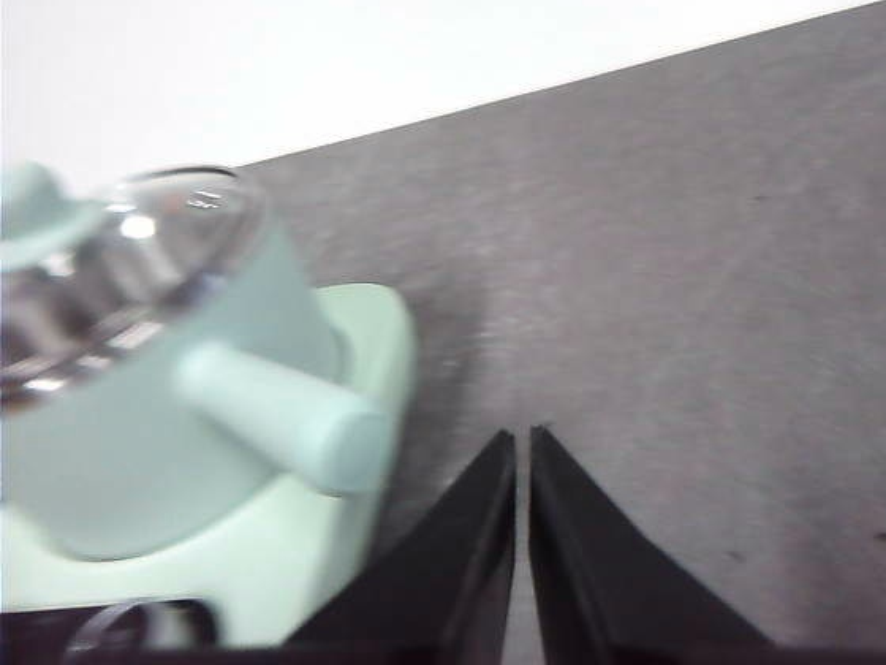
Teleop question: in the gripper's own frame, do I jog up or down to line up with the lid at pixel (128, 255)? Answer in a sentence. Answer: For pointing at the lid at pixel (128, 255), the required vertical shift in the gripper's frame is down.
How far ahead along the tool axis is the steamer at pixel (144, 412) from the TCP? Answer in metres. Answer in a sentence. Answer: Projected onto the approach axis, the distance from the fingertips to the steamer at pixel (144, 412) comes to 0.11 metres.
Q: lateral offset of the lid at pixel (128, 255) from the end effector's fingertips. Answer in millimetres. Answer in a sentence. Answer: Measured sideways from the fingers, the position of the lid at pixel (128, 255) is 159 millimetres left.
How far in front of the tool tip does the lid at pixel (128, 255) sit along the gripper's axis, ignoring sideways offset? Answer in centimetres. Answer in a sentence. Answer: Along the gripper's pointing direction, the lid at pixel (128, 255) lies ahead of the fingertips by 17 centimetres.
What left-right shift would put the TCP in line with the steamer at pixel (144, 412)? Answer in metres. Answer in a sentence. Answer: The left/right gap between the gripper fingers and the steamer at pixel (144, 412) measures 0.13 metres left.
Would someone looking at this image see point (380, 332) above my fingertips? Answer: Yes.
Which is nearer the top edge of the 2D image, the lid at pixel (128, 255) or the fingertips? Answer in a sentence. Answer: The lid at pixel (128, 255) is nearer the top of the 2D image than the fingertips.
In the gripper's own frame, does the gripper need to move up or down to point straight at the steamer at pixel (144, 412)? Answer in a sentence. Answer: In the gripper frame, the vertical direction toward the steamer at pixel (144, 412) is down.
